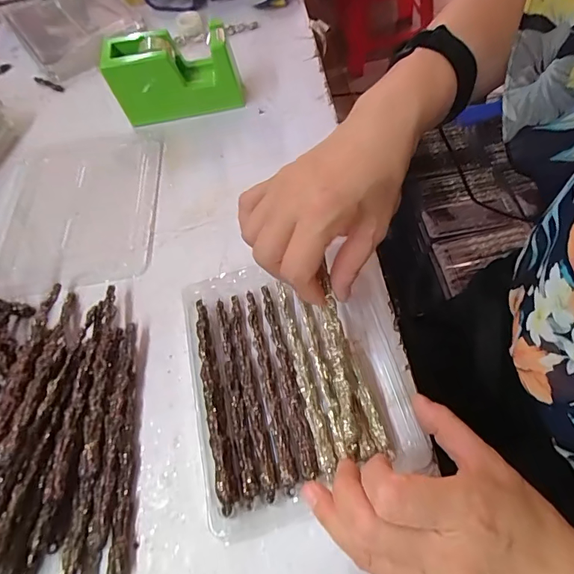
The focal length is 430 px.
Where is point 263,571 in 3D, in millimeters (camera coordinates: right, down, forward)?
(-12, 170, 265)

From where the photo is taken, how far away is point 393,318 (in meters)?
0.330

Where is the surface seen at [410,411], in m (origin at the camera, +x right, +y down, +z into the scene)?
(0.086, 0.085, 0.289)

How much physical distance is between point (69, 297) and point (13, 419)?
4.55 inches

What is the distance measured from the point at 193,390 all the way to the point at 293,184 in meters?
0.170

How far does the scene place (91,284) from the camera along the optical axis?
1.303 feet

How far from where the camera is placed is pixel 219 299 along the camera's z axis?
360 millimetres

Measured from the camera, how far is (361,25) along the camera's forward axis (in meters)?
1.759

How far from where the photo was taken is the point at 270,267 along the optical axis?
283mm

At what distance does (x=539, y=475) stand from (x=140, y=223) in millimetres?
460

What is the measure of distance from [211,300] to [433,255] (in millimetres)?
508

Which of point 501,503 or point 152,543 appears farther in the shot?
point 152,543

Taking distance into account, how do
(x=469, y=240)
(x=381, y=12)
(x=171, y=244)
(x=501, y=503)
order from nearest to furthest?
(x=501, y=503)
(x=171, y=244)
(x=469, y=240)
(x=381, y=12)

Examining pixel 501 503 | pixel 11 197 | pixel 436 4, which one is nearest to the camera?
pixel 501 503

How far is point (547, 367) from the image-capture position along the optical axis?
0.876 feet

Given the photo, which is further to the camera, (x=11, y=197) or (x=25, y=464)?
(x=11, y=197)

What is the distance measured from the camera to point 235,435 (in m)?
0.299

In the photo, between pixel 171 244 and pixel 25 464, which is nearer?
pixel 25 464

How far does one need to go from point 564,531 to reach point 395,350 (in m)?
0.145

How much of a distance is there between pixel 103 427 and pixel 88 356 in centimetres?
5.8

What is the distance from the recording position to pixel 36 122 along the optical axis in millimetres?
518

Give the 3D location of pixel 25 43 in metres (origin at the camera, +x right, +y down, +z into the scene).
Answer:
(-0.337, -0.319, 0.593)

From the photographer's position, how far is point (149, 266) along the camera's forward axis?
1.301 feet
